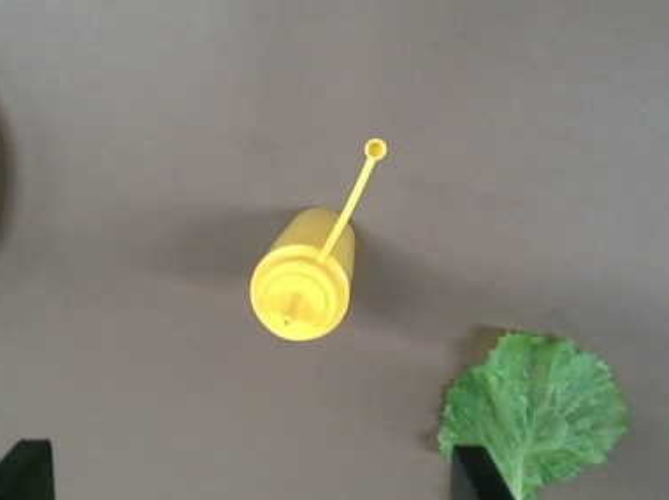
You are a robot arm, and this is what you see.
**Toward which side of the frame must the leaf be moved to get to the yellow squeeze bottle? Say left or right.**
left

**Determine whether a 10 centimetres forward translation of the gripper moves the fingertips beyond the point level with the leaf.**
nope

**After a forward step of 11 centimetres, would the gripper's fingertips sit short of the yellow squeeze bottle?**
yep

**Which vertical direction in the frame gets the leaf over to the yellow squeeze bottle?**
up

